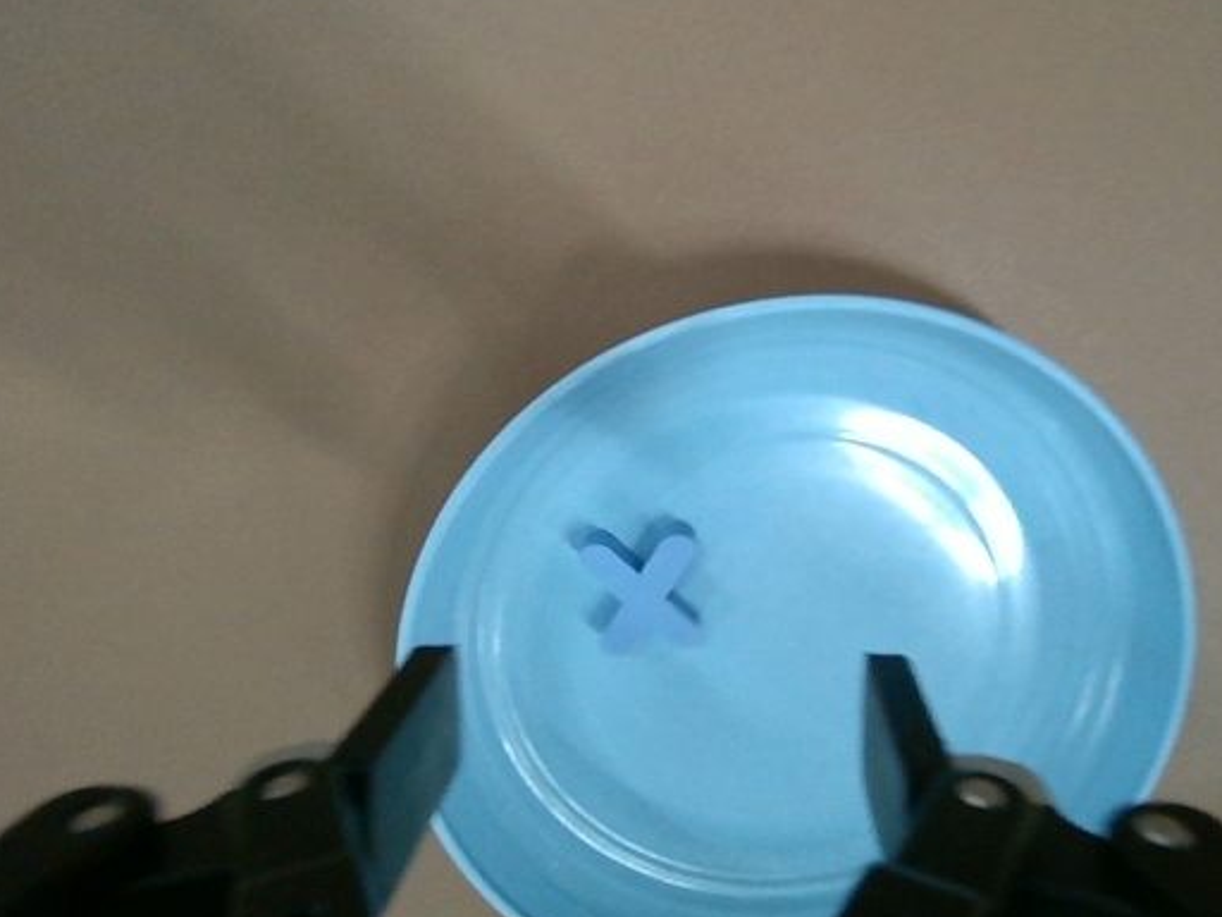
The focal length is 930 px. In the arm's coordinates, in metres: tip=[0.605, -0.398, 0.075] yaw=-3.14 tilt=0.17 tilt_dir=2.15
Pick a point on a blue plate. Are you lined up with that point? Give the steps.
Blue plate: pixel (1096, 497)
Where the gripper would land: (651, 554)
Offset right in the image ~ 0.112 m
Offset up in the image ~ 0.011 m
Image right, in the arm's axes = (cos(yaw), sin(yaw)) = (cos(-3.14), sin(-3.14)) = (-1.000, -0.002)
Image up, in the arm's axes = (-sin(yaw), cos(yaw)) = (0.002, -1.000)
Move = offset right * image right + offset up * image up = 0.112 * (-1.000, -0.002) + 0.011 * (0.002, -1.000) = (-0.112, -0.011) m
Target = tip + move = (0.605, -0.398) + (-0.112, -0.011) = (0.493, -0.409) m
Distance to move = sqrt((-0.112)**2 + (-0.011)**2) = 0.113 m
Lined up (within 0.02 m)? 0.113 >= 0.02, so no
